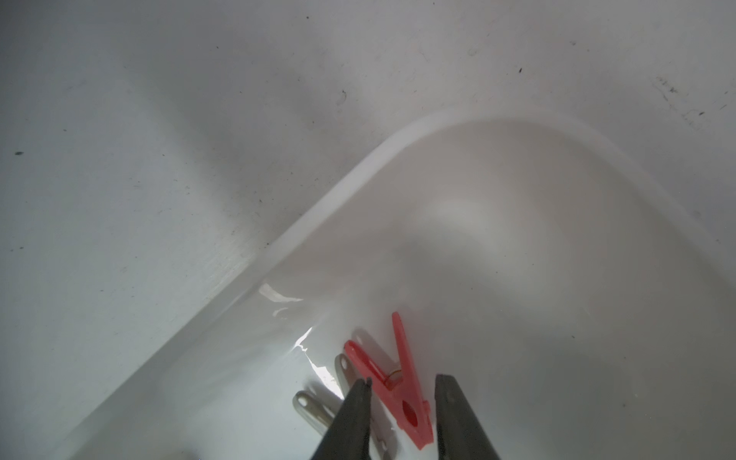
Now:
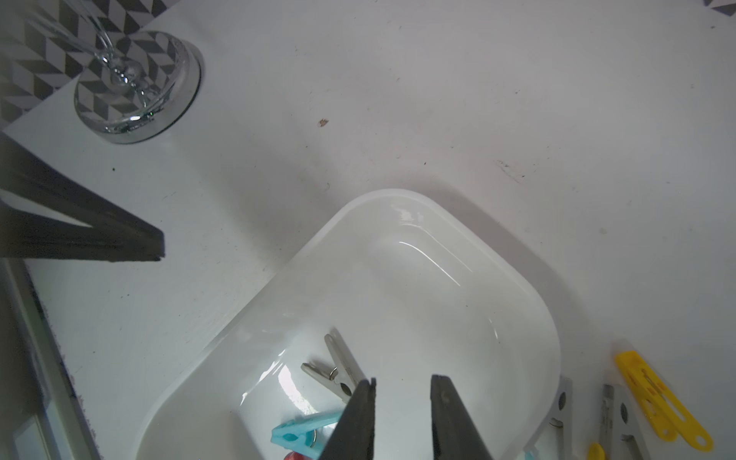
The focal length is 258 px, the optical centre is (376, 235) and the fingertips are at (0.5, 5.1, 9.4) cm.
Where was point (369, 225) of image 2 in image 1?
[418, 183]
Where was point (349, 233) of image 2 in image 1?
[388, 192]
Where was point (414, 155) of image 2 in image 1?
[506, 57]
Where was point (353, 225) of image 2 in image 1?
[393, 181]
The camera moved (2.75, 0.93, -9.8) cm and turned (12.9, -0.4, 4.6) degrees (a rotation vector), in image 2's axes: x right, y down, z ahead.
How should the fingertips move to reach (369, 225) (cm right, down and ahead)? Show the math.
Match in image 1: (418, 183)
Lens distortion: small
Corrected for the turn = (418, 183) rotated by (-12.9, 0.4, -4.6) degrees = (417, 238)
Disparity in x = 417 - 369 = 48 px
Pixels from centre = 417 - 376 = 41 px
Depth = (focal length · move right - pixels from centre · move ahead) / disparity = (258 · 2.75 - 41 · (-9.8)) / 48 = (709.5 - (-401.8)) / 48 = 1111.3 / 48 = 23.2 cm
Right of the camera = (x - centre x) · depth / focal length = (369 - 376) · 23.2 / 258 = -0.6 cm
Down from the camera = (y - centre y) · depth / focal length = (225 - 235) · 23.2 / 258 = -0.9 cm
Offset = (right, down, depth) - fingertips = (-0.6, -0.9, 23.2) - (0.5, 5.1, 9.4) = (-1.1, -6.0, 13.8) cm
Would closing now pinch that exact spot? no
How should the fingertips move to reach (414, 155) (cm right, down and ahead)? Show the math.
Match in image 1: (506, 57)
Lens distortion: small
Corrected for the turn = (506, 57) rotated by (-12.9, 0.4, -4.6) degrees = (482, 124)
Disparity in x = 482 - 414 = 68 px
Pixels from centre = 482 - 376 = 106 px
Depth = (focal length · move right - pixels from centre · move ahead) / disparity = (258 · 2.75 - 106 · (-9.8)) / 68 = (709.5 - (-1038.8)) / 68 = 1748.3 / 68 = 25.7 cm
Right of the camera ≈ 3.8 cm
Down from the camera ≈ -7.5 cm
Offset = (right, down, depth) - fingertips = (3.8, -7.5, 25.7) - (0.5, 5.1, 9.4) = (3.3, -12.6, 16.3) cm
Would closing now pinch that exact spot? no
